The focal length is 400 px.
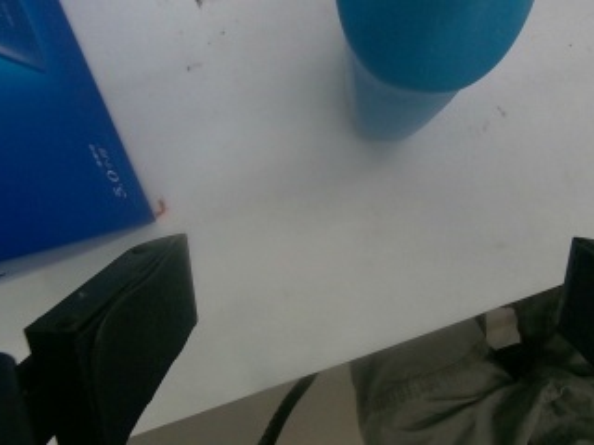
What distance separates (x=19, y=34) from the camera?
21.9cm

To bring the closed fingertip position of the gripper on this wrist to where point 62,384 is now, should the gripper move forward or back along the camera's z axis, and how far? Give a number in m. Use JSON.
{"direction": "back", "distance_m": 0.049}

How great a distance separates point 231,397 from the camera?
295 millimetres

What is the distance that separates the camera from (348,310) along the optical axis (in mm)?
275

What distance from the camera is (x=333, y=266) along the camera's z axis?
272 mm

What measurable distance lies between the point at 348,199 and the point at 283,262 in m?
0.061

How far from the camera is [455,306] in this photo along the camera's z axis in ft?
0.872

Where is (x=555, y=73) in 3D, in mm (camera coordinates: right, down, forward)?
(163, -94, 238)

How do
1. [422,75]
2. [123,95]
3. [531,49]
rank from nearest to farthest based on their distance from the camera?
[422,75]
[531,49]
[123,95]

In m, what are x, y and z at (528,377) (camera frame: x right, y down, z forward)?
(0.248, 0.167, 0.409)

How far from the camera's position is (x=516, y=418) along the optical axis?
386mm

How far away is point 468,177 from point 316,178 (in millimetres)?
99

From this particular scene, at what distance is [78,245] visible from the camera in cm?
21.8

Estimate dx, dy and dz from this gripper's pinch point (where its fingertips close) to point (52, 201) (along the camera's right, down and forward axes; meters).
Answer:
(-0.135, -0.018, 0.088)

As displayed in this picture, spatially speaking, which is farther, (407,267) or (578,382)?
(578,382)

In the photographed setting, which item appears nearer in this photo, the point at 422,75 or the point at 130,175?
the point at 422,75

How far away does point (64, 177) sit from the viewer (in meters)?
0.213

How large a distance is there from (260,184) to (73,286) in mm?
152

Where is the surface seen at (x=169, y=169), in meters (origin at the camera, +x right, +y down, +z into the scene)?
(-0.084, -0.035, 0.277)

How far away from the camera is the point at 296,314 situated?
28.0 cm

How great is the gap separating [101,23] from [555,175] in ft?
1.016

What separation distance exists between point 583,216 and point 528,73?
0.100 meters

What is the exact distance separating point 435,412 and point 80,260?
0.368 meters

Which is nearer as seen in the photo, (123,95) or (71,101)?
(71,101)

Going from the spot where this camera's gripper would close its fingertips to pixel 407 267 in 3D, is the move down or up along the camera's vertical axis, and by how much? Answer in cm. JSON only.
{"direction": "down", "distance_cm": 2.3}

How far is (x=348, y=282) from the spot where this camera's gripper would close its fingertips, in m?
0.165

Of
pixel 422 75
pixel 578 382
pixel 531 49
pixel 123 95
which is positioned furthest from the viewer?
pixel 578 382
